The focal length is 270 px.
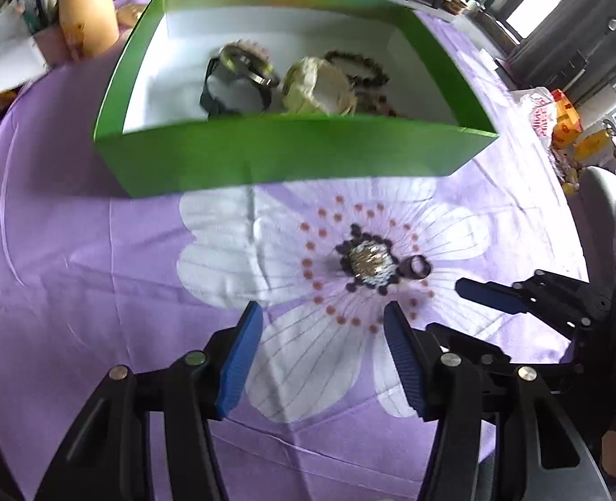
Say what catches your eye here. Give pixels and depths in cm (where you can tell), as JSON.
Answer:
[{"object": "black band", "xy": [215, 92]}, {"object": "silver bangle", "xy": [246, 65]}, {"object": "cream watch", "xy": [317, 87]}, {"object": "ring", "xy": [416, 266]}, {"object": "green box", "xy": [277, 154], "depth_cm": 15.7}]

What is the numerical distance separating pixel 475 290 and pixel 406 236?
70 mm

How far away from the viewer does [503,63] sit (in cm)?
133.8

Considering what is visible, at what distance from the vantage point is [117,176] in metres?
0.133

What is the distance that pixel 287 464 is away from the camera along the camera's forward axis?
144 mm

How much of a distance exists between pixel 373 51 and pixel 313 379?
352 mm

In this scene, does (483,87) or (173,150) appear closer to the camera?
(173,150)

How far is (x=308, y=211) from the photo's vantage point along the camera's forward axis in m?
0.194

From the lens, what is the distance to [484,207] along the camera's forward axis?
0.788ft

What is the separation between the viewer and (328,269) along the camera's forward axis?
0.187 m

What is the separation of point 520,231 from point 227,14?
0.410 meters

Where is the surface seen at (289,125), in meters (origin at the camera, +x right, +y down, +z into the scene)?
(-0.010, -0.064, 0.129)

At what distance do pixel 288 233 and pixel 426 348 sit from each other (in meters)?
0.124

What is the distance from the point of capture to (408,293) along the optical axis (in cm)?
19.6

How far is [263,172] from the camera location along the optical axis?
0.574 ft

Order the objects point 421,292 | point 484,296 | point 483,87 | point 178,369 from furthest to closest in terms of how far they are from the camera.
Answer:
1. point 483,87
2. point 421,292
3. point 484,296
4. point 178,369

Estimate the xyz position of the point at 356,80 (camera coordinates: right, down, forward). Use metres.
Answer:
(0.047, -0.170, 0.233)

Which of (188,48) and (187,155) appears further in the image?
(188,48)
